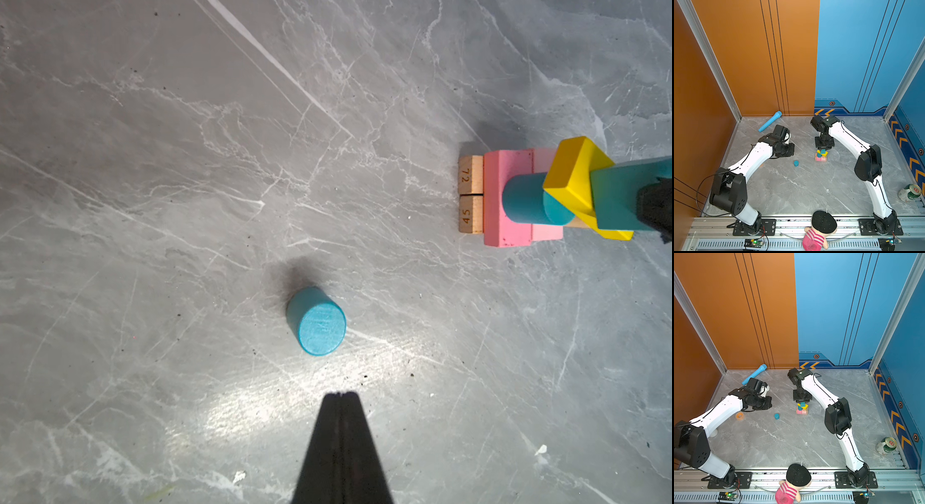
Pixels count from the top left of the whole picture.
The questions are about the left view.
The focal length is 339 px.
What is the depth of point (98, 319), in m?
0.17
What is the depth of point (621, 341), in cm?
31.4
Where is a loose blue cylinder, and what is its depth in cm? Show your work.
Location: (316, 320)
Edges: (294, 334), (340, 307)
Apparent span = √((340 - 294)² + (334 - 307)²) = 53 px
True span ≈ 2.8 cm
Depth = focal length × true span / apparent span = 339 × 2.8 / 53 = 17.9 cm
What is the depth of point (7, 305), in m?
0.16
